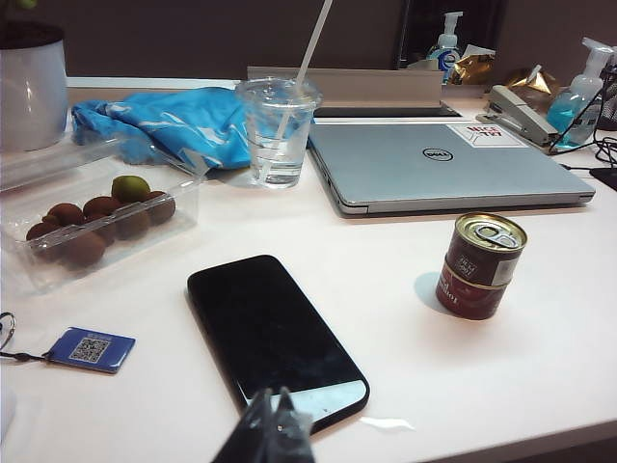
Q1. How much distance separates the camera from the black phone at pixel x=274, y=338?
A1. 31.5 centimeters

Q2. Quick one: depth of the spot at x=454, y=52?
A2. 101.1 centimeters

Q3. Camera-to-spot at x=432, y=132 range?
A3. 65.4 centimeters

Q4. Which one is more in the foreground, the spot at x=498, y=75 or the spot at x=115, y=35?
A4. The spot at x=115, y=35

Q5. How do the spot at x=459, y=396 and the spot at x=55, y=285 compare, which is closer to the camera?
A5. The spot at x=459, y=396

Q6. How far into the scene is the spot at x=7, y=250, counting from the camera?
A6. 32.2 centimeters

